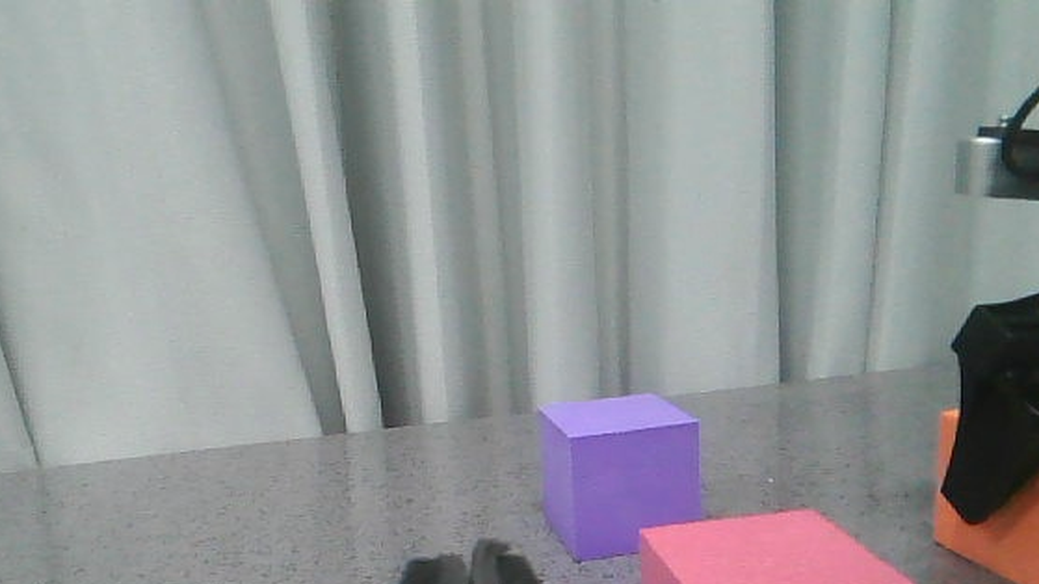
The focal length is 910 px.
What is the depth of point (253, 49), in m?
0.615
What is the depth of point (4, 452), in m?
0.646
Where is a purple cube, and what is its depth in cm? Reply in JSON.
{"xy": [618, 454], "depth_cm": 40.9}
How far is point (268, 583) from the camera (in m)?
0.426
